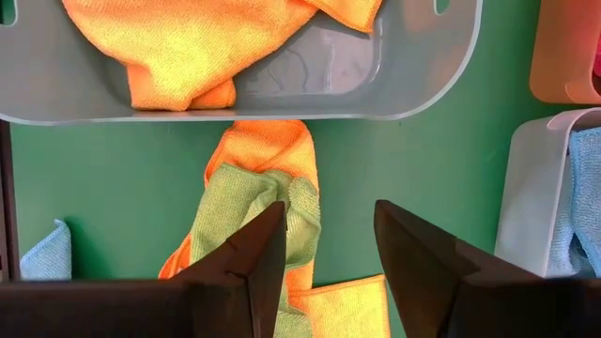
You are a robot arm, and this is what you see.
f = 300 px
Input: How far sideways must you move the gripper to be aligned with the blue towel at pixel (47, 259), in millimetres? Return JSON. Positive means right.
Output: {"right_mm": -235}
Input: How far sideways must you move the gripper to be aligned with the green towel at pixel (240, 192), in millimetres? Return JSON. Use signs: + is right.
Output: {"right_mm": -59}
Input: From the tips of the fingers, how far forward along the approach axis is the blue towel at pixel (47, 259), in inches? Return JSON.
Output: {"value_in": 5.0}
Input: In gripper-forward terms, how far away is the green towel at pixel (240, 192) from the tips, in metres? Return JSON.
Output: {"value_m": 0.132}
